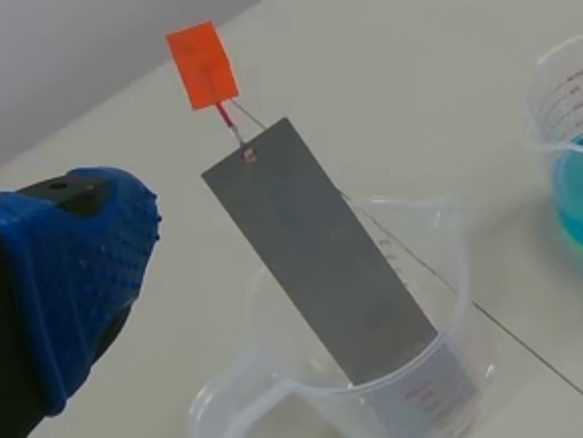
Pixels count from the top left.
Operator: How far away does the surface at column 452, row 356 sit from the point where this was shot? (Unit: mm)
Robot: Looks like 333 millimetres.
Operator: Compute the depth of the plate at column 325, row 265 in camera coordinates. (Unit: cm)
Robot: Depth: 34.7 centimetres.
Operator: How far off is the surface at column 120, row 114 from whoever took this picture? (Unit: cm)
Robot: It's 62.8 centimetres away.
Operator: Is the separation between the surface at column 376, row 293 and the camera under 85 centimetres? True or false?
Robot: True.
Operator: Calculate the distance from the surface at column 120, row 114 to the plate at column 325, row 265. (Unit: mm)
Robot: Roughly 332 millimetres in a straight line.
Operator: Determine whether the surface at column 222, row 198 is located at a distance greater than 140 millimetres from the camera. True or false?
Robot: True.
